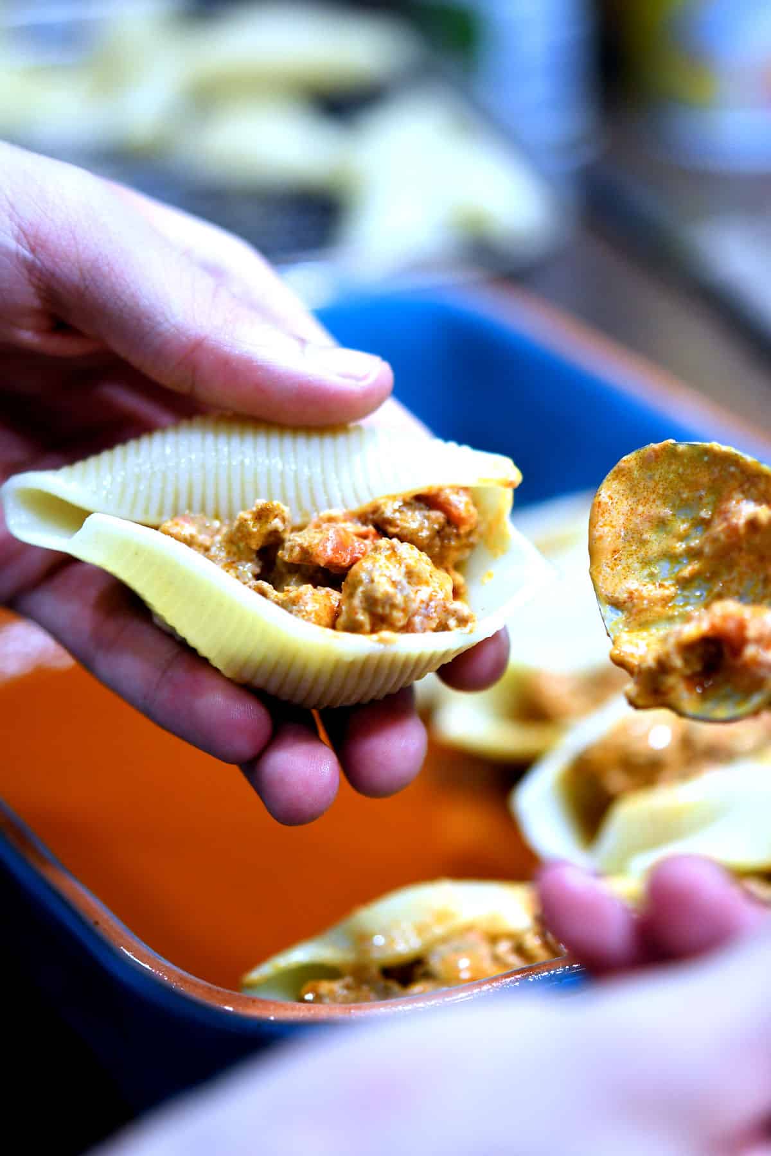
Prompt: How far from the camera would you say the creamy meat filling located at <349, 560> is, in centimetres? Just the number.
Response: 25.1

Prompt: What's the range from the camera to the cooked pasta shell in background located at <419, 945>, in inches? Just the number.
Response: 10.8

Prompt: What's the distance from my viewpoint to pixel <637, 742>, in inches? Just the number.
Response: 12.3

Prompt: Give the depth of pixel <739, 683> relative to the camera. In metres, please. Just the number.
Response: 0.223

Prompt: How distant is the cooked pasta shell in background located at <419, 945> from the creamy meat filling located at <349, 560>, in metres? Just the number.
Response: 0.064

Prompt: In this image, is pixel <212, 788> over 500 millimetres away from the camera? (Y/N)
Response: N

